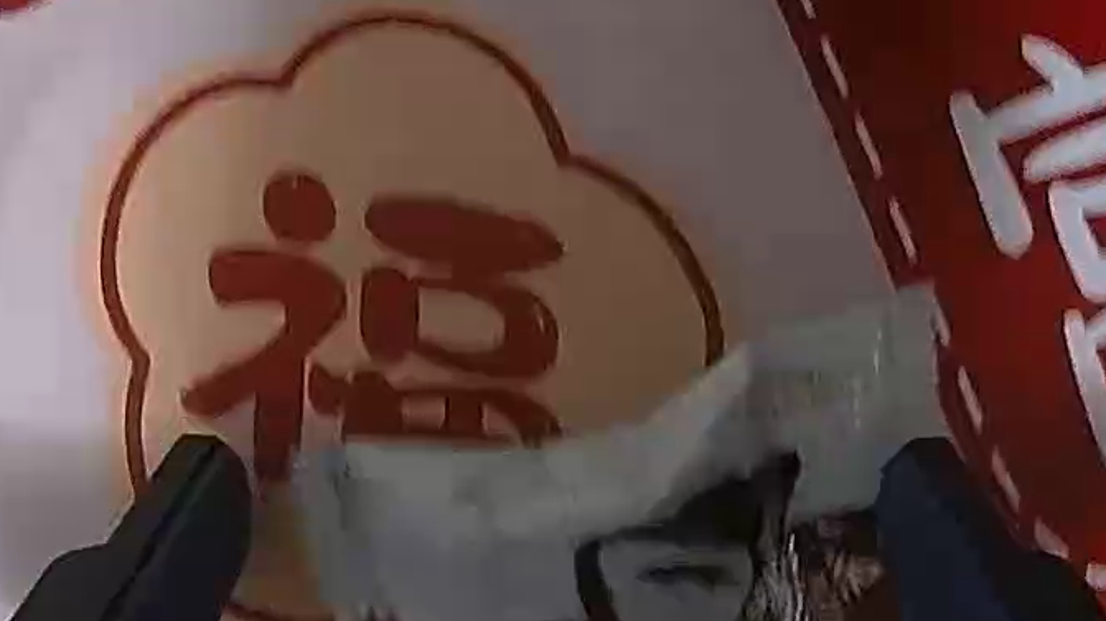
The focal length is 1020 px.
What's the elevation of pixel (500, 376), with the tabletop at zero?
0.0 centimetres
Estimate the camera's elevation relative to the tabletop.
13.0 centimetres
